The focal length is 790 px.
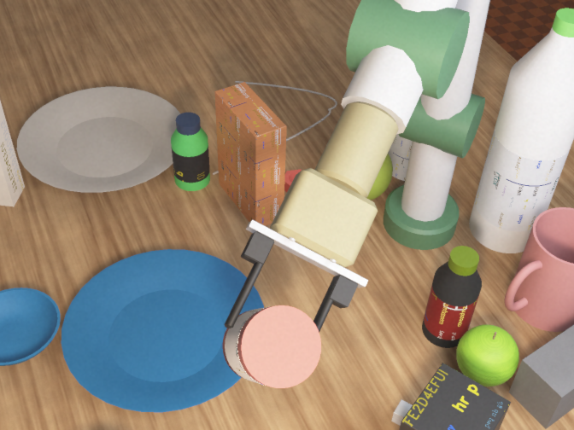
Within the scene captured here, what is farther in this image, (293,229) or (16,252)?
(16,252)

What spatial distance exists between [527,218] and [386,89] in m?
0.419

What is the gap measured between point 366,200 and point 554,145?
362mm

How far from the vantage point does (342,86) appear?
1213 mm

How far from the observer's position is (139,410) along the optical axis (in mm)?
784

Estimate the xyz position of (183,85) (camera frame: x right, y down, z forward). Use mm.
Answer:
(-157, -196, 1201)

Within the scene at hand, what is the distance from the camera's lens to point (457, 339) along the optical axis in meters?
0.864

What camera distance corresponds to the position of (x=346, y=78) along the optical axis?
4.032 feet

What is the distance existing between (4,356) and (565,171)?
0.760m

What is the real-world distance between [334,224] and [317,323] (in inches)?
2.86

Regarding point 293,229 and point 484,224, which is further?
point 484,224

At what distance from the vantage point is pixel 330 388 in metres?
0.832

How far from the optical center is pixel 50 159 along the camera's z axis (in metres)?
1.063

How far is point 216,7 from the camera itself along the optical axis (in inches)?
53.67

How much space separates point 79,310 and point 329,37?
2.169ft

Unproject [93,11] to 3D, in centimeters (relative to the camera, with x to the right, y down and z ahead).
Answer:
(-32.5, -34.3, 134.0)

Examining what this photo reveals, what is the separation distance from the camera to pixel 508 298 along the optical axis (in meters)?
0.850

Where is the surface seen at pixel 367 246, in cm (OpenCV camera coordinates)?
(10.1, 4.0, 97.7)

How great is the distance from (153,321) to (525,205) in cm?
45.0

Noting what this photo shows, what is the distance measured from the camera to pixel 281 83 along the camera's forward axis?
1214 mm
